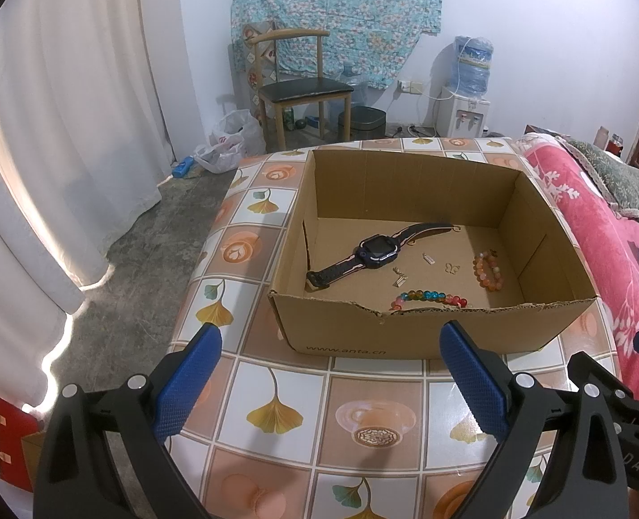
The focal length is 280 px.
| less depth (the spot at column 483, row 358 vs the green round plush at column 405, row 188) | No green round plush in view |
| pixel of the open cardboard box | column 432, row 331 |
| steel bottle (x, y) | Steel bottle not visible |
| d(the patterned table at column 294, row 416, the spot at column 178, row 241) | 1059 mm |
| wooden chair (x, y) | column 298, row 85 |
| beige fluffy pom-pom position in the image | Not in frame |
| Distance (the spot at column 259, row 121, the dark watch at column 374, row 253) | 1517 mm |
